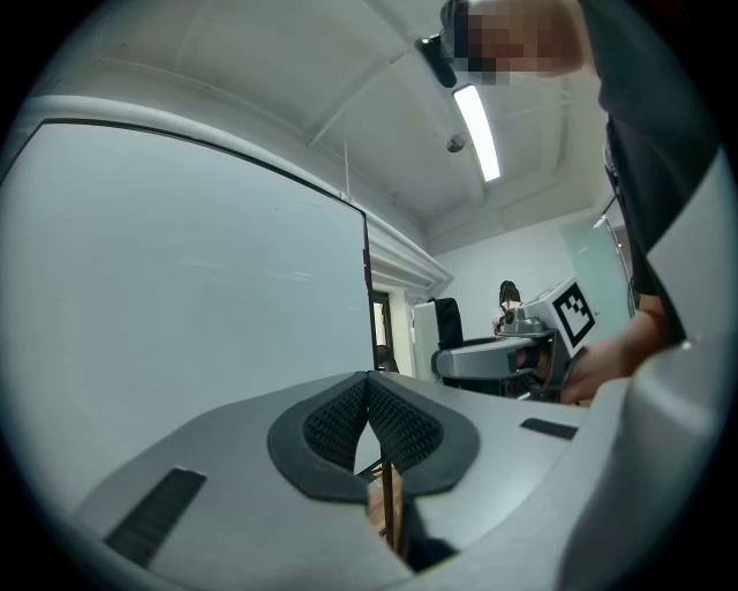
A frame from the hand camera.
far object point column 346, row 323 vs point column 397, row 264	point column 397, row 264
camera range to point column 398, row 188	270 cm
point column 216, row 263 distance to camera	28 cm
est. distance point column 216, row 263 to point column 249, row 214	15 cm
